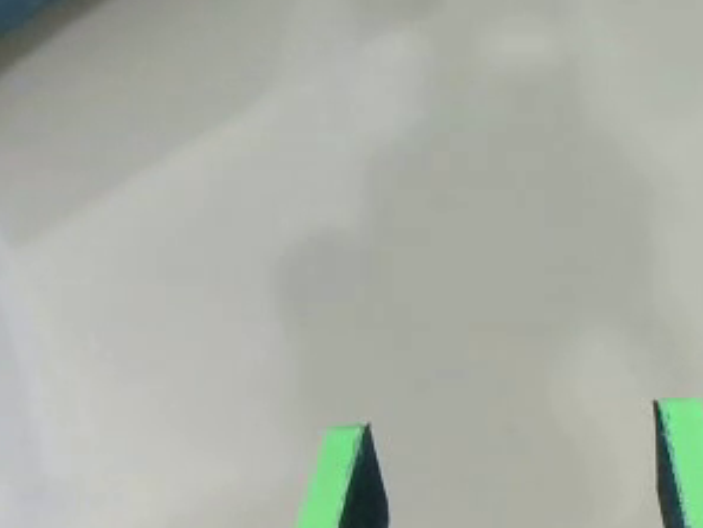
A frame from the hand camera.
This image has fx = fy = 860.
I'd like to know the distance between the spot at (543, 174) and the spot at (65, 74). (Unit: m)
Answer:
I get 0.204m.
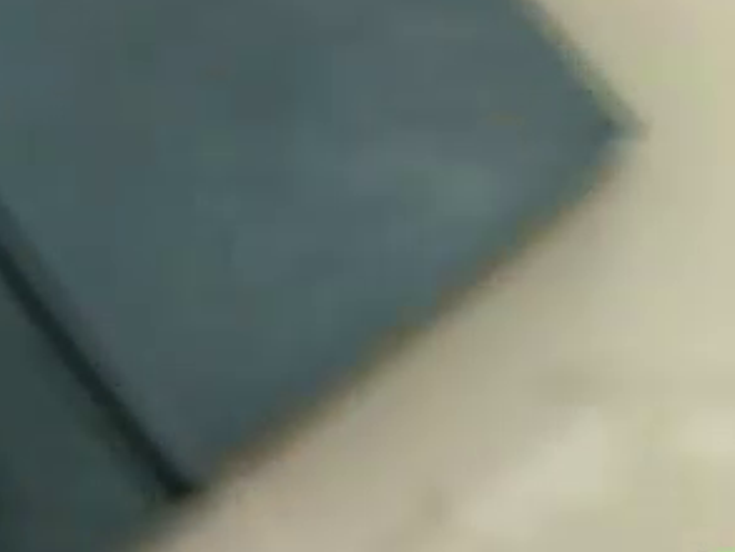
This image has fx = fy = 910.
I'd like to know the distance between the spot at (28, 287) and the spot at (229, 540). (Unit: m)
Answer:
I get 0.143m.
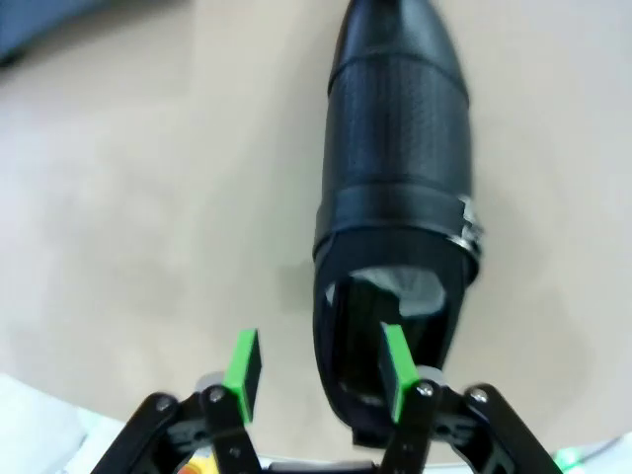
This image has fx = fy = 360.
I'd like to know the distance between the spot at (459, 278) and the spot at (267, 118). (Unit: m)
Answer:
I get 0.159m.
